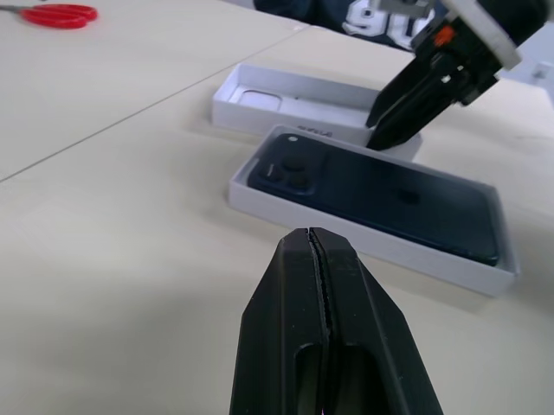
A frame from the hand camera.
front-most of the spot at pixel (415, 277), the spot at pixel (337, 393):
The spot at pixel (337, 393)
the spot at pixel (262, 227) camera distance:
215 mm
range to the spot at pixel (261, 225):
217 mm
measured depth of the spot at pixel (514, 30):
211 mm
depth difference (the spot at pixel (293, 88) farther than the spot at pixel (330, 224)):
151 mm
